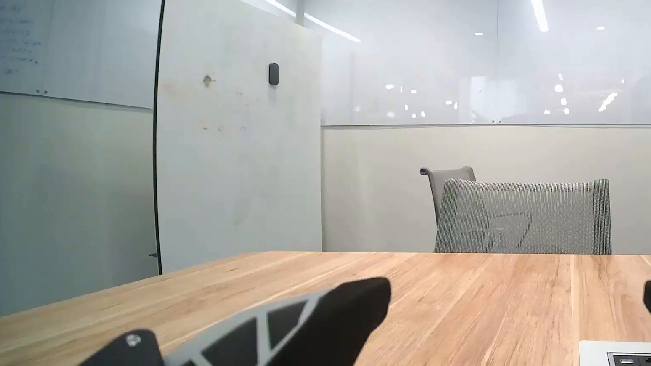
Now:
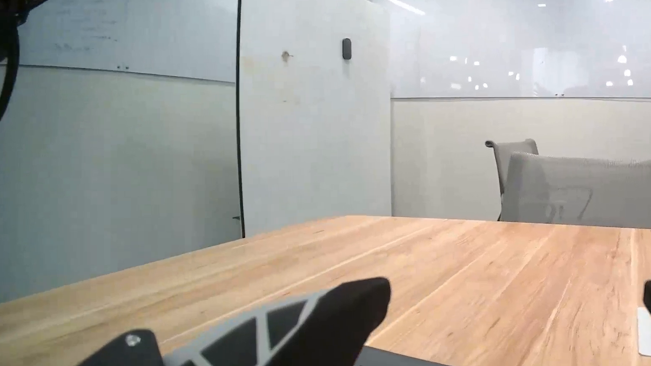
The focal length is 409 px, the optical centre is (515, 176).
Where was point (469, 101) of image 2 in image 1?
[405, 128]
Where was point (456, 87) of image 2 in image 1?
[391, 114]
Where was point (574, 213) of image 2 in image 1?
[513, 241]
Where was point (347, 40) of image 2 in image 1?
[274, 65]
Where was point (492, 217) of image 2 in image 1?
[427, 249]
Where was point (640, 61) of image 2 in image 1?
[576, 89]
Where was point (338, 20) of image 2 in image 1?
[266, 44]
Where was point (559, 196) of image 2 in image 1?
[496, 223]
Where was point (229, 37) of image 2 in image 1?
[150, 60]
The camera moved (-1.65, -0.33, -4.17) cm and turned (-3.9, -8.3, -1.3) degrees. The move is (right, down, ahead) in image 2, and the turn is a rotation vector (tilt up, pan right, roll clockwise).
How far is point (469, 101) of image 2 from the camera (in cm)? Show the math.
Same point in image 1: (405, 128)
Lens distortion: small
Without the rotation = (405, 128) rotated by (3.9, 8.3, 1.3) degrees = (467, 99)
Shift in x = 467 − 469 = -2 px, too small to triangulate
Estimated depth ≈ 288.1 cm
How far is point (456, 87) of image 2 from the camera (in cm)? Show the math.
Same point in image 1: (391, 114)
Lens distortion: small
Without the rotation = (391, 114) rotated by (3.9, 8.3, 1.3) degrees = (454, 86)
Shift in x = 454 − 456 = -2 px, too small to triangulate
Estimated depth ≈ 289.8 cm
